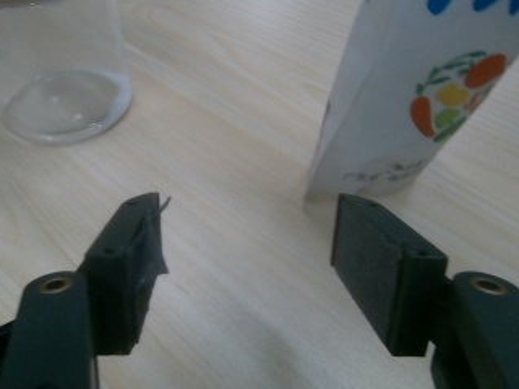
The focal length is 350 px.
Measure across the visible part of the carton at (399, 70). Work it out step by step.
Real size: about 5.6 cm
Opposite edges: (350, 33), (464, 121)
Size in pixels = sqrt((464 - 350)^2 + (121 - 33)^2) = 144 px
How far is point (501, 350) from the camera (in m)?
0.050
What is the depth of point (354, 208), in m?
0.091
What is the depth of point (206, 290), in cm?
14.9
